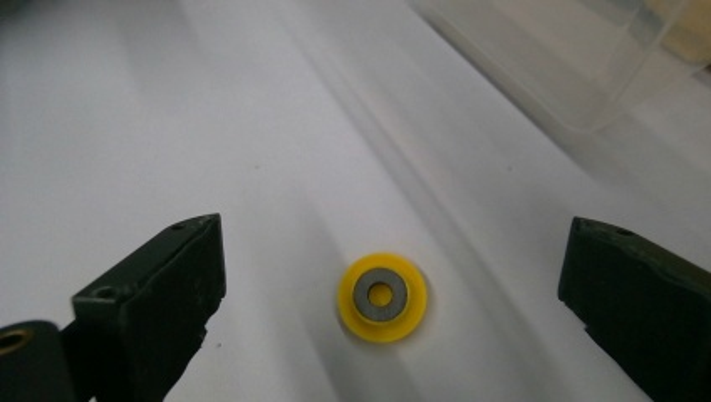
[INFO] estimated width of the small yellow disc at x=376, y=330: 3.0 centimeters
